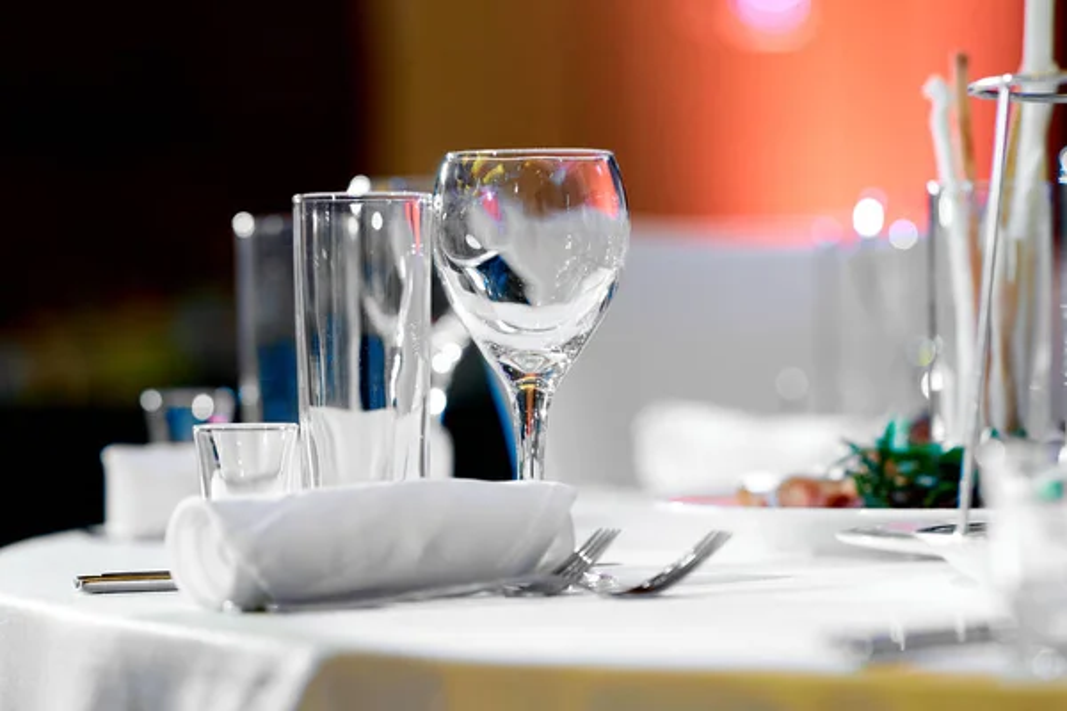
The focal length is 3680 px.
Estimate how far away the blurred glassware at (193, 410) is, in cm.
205.1
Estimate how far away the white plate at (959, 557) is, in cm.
148.8
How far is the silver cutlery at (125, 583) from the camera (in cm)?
156.1
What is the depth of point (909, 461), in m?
1.775
